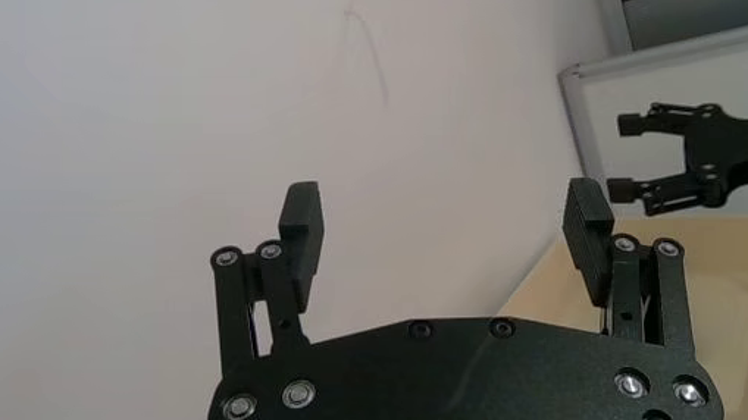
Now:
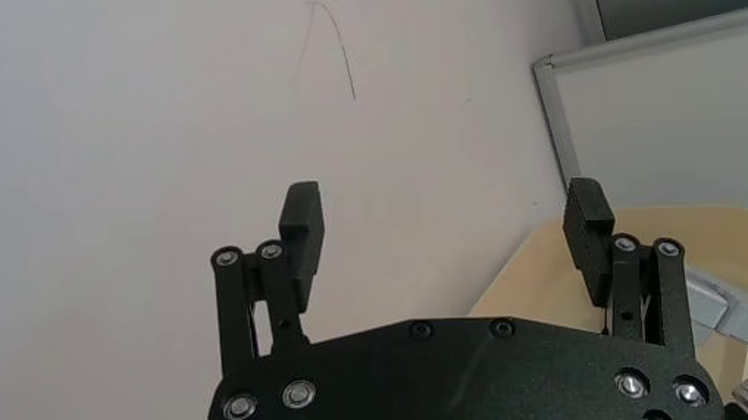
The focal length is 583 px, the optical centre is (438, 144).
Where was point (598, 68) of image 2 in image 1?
[625, 78]
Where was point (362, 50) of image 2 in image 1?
[392, 59]
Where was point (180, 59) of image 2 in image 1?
[221, 67]
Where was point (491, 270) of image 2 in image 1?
[515, 277]
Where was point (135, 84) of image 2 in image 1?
[180, 90]
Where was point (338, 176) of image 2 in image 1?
[368, 181]
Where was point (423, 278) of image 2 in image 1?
[449, 282]
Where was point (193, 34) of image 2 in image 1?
[233, 43]
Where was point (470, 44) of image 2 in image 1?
[498, 54]
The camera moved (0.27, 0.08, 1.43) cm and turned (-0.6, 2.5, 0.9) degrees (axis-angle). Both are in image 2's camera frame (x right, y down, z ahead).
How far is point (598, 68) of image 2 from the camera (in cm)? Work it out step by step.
Same point in image 1: (625, 78)
Lens distortion: small
Corrected for the turn = (625, 78) rotated by (0.6, -2.5, -0.9) degrees = (596, 70)
Shift in x = 596 - 598 = -2 px, too small to triangulate
Depth by eye: about 88.2 cm
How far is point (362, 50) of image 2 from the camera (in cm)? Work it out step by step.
Same point in image 1: (392, 59)
Lens distortion: small
Corrected for the turn = (392, 59) rotated by (0.6, -2.5, -0.9) degrees = (365, 53)
Shift in x = 365 - 362 = 3 px, too small to triangulate
Depth by eye: about 62.6 cm
